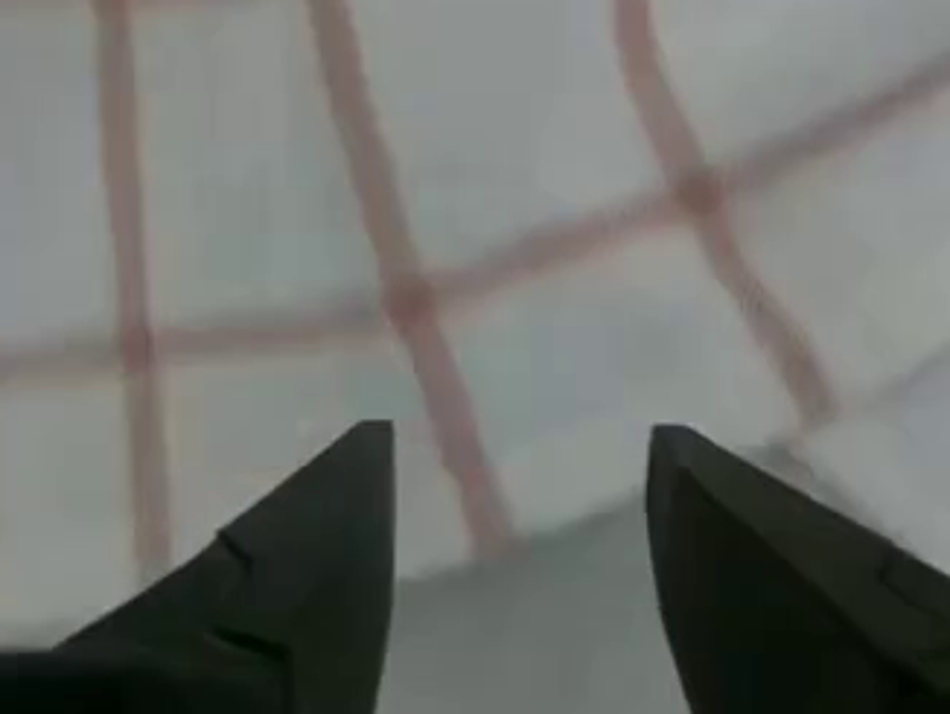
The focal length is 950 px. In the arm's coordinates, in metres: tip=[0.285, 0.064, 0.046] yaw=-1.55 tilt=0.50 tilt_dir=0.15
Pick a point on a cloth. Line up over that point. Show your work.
Cloth: pixel (543, 106)
Where the gripper would land: (521, 447)
Error right in the image ≈ 0.004 m
Error up in the image ≈ 0.060 m
Image right, in the arm's axes = (cos(yaw), sin(yaw)) = (cos(-1.55), sin(-1.55)) = (0.021, -1.000)
Image up, in the arm's axes = (-sin(yaw), cos(yaw)) = (1.000, 0.021)
Move = error right × image right + error up × image up = 0.004 × (0.021, -1.000) + 0.060 × (1.000, 0.021) = (0.060, -0.003) m
Goal = tip + move = (0.285, 0.064) + (0.060, -0.003) = (0.345, 0.061) m
Length of the move = √(0.060² + (-0.003)²) = 0.060 m
Lined up already (within 0.02 m)? 0.060 ≥ 0.02, so no
